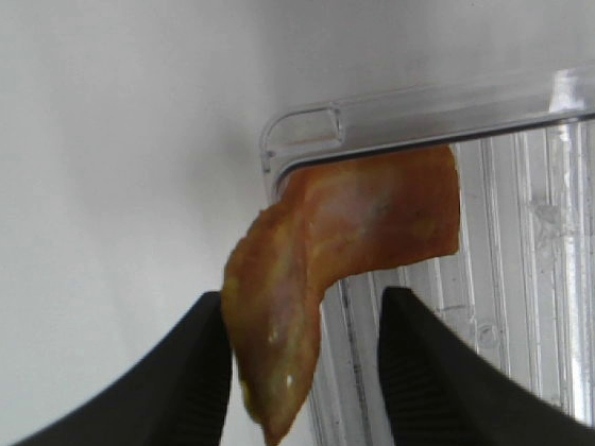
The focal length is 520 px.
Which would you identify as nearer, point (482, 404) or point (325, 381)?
point (482, 404)

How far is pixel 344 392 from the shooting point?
20.4cm

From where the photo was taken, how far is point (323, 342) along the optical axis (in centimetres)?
19.7

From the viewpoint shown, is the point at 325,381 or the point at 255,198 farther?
the point at 325,381

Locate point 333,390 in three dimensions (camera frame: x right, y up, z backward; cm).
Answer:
(1.4, -6.3, -20.4)

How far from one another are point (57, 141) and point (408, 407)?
138mm

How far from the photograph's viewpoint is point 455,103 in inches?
6.85

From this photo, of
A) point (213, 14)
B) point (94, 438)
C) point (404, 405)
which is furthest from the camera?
point (213, 14)

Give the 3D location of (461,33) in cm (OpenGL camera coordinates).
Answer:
(5.4, 6.2, -16.8)

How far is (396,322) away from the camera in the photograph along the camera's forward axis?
103mm

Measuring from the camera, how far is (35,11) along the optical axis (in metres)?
0.162

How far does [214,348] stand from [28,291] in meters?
0.118

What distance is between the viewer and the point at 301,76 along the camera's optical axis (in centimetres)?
17.0

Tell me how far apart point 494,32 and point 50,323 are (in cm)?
18.3

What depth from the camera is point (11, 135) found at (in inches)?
6.80

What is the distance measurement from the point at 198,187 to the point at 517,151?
11.1 cm

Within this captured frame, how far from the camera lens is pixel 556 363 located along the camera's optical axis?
0.204 meters

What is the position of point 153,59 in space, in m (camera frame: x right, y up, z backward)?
(-0.046, 0.053, -0.167)

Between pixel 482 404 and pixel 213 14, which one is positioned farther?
pixel 213 14

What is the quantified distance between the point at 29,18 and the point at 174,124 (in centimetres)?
5.4

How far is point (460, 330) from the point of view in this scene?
0.199m

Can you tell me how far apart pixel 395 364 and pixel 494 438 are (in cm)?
4.0

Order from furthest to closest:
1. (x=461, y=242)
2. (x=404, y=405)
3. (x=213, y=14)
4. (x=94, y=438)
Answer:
(x=461, y=242), (x=213, y=14), (x=404, y=405), (x=94, y=438)
